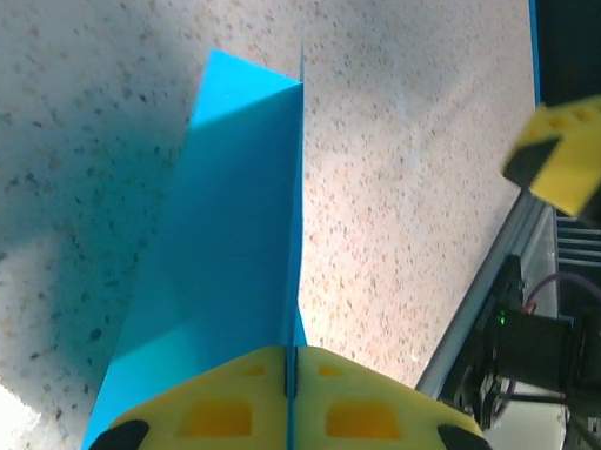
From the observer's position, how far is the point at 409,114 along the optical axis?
11.27 inches

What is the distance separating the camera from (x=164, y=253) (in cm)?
11.6

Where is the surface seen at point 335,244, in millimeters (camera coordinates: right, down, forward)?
(18, 10, 232)

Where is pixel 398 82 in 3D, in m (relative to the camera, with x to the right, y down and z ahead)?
(0.058, -0.085, 0.270)

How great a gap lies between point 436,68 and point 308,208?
168 millimetres

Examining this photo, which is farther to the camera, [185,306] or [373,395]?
[185,306]

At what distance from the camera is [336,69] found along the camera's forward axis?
22.1cm

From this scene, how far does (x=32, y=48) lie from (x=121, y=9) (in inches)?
1.20

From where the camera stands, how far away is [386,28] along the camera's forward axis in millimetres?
255

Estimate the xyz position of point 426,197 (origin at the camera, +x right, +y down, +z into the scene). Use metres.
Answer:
(0.086, -0.019, 0.315)

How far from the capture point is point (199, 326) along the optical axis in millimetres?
118

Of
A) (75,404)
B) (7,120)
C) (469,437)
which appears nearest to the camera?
(469,437)

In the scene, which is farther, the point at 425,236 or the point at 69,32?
the point at 425,236

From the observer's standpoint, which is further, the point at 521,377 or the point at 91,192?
the point at 521,377

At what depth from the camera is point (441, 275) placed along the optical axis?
1.145ft

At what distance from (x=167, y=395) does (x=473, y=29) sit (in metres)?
0.382

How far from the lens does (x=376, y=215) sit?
0.865 ft

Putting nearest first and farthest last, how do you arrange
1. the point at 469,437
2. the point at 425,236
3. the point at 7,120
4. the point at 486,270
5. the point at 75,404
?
the point at 469,437 → the point at 7,120 → the point at 75,404 → the point at 425,236 → the point at 486,270

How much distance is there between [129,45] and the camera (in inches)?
5.31

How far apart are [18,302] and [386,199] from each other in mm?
200

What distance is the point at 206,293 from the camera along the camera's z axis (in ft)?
0.382

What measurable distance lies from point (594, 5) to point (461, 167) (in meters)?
0.334

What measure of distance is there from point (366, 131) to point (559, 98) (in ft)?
1.542
